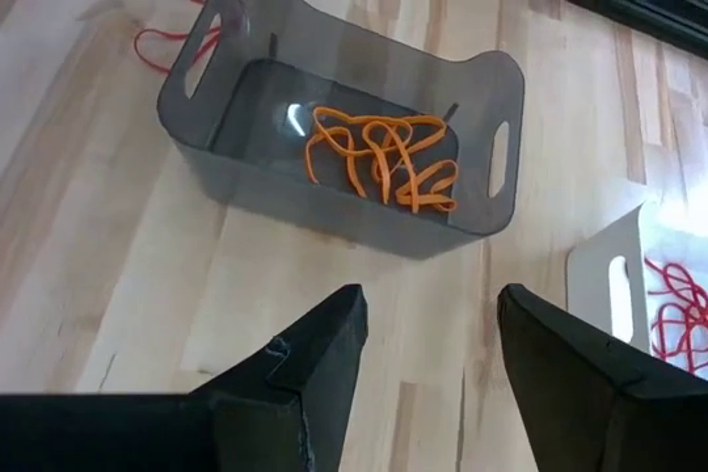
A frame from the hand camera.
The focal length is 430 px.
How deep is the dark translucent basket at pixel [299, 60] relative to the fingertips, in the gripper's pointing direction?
25.0cm

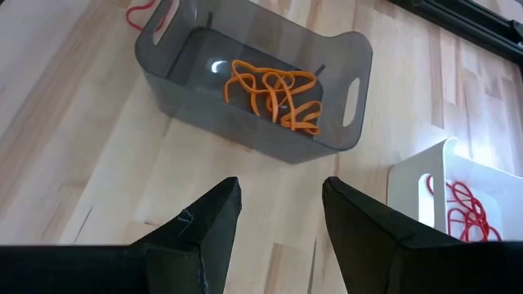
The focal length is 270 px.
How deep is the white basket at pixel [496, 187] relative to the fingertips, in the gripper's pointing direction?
20.0cm

